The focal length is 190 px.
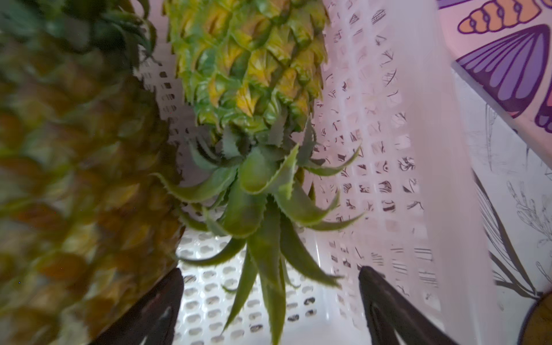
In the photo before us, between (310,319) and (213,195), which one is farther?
(310,319)

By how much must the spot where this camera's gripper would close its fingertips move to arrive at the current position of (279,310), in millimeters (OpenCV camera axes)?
(3, 16, 3)

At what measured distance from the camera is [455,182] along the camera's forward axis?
0.083m

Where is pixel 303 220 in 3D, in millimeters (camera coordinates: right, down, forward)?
(15, 22, 91)

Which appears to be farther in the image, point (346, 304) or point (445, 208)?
point (346, 304)

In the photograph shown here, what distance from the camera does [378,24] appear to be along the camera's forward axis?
0.101 m

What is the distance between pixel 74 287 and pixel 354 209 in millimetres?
143

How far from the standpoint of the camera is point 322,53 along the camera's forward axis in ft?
0.341

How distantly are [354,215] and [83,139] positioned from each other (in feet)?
0.484

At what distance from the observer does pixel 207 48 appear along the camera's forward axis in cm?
8.9

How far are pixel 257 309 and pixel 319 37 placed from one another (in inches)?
7.46

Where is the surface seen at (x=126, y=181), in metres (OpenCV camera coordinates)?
(-0.061, 0.005, 0.082)

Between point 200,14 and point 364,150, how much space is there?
109 mm

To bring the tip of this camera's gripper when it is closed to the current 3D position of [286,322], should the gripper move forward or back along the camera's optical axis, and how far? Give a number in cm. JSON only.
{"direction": "forward", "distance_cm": 7.3}

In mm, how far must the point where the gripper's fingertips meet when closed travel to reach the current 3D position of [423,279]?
75

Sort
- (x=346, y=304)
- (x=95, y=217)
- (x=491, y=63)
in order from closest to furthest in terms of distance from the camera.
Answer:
(x=95, y=217) < (x=346, y=304) < (x=491, y=63)

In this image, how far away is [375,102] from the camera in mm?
108

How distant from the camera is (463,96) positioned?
21.5 cm

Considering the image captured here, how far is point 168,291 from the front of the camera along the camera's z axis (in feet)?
0.270

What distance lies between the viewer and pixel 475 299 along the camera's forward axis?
0.081 meters

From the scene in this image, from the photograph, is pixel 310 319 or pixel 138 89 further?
pixel 310 319

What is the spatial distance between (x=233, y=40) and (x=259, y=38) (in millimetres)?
11

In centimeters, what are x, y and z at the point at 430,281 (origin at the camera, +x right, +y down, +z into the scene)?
(7.6, 5.0, 9.3)

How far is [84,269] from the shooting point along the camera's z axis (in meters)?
0.071

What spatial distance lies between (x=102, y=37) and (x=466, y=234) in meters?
0.181

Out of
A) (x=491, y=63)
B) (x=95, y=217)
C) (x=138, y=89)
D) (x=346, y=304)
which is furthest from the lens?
(x=491, y=63)

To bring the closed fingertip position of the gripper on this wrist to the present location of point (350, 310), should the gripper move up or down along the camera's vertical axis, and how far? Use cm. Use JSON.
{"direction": "down", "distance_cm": 5.3}
